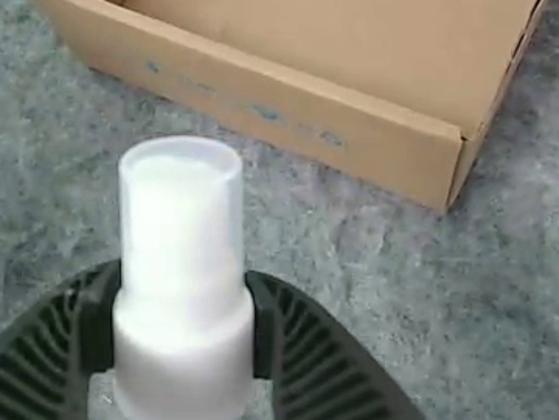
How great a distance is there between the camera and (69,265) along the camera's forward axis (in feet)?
0.85

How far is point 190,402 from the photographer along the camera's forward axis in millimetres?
119

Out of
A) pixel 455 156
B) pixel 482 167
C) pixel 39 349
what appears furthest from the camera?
pixel 482 167

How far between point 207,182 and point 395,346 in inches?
5.60

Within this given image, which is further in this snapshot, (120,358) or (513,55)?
(513,55)

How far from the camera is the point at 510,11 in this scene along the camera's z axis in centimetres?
27.4

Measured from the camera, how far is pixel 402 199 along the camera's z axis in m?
0.25

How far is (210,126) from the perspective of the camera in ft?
0.90

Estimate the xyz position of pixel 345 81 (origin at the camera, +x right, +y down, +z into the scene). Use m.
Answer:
(0.026, -0.050, 0.274)

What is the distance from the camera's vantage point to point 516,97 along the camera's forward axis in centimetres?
26.2

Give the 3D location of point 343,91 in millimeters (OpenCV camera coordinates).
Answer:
(19, -35, 207)

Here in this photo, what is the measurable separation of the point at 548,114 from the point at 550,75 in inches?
0.65

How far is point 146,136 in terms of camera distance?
27.8 cm

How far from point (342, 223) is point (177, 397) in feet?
0.47

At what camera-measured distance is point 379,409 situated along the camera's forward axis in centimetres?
9.7

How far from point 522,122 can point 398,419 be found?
18.8 cm

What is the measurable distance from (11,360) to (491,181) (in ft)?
0.62

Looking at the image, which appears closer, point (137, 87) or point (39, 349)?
point (39, 349)

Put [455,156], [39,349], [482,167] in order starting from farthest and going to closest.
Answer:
[482,167], [455,156], [39,349]

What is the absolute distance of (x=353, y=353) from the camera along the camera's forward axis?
0.11m

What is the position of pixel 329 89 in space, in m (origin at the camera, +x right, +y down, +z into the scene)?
(0.015, -0.036, 0.208)

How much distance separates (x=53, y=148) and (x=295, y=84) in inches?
4.80

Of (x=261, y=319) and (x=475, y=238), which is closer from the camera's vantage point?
(x=261, y=319)
